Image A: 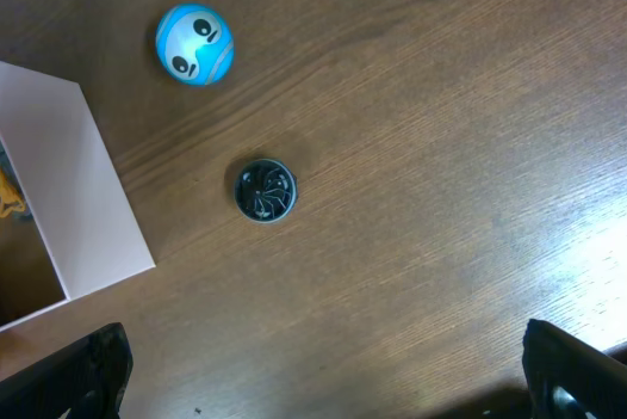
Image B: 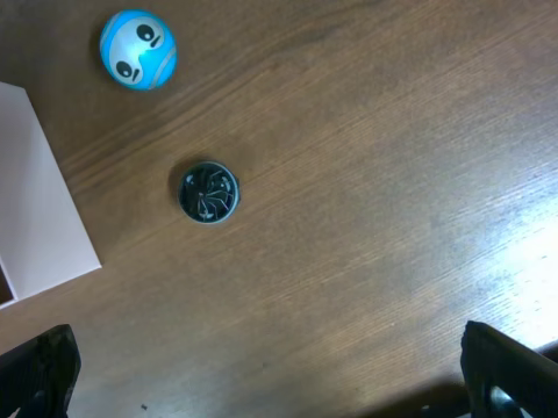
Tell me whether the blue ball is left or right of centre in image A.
Left
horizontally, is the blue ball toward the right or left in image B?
Left
